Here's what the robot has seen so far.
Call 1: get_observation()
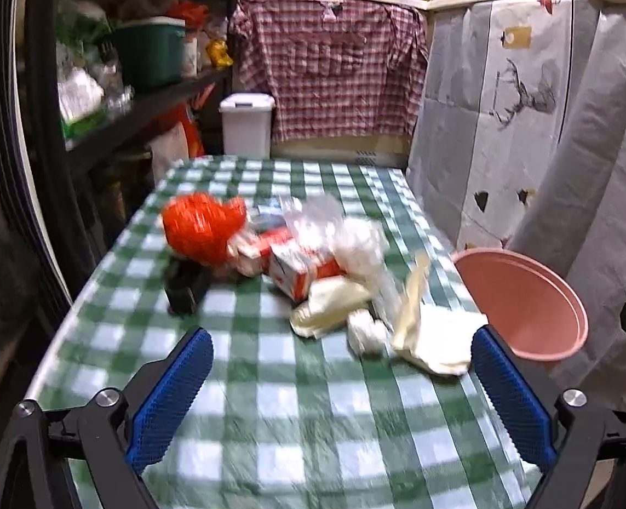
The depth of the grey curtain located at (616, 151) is 38 centimetres.
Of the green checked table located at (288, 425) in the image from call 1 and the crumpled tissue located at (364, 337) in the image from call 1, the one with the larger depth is the crumpled tissue.
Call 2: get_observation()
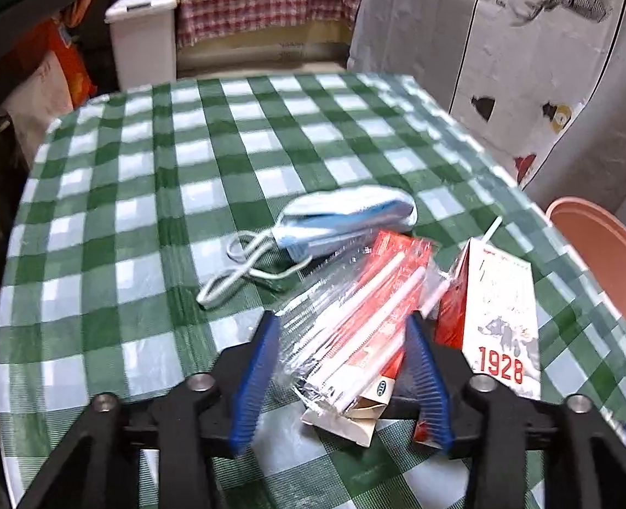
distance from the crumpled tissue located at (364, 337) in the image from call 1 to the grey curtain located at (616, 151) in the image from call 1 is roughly 53 centimetres
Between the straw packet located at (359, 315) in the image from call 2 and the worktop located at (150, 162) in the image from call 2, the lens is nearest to the straw packet.
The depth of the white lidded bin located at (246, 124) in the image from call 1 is 115 centimetres.
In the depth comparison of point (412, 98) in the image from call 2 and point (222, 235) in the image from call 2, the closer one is point (222, 235) in the image from call 2.
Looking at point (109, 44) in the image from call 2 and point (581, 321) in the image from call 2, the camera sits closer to point (581, 321) in the image from call 2.
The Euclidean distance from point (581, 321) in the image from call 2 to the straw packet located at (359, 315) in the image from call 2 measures 19 centimetres.
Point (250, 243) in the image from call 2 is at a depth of 20 centimetres.
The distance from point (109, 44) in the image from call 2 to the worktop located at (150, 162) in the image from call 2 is 83 centimetres.
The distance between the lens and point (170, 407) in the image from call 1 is 8 centimetres.
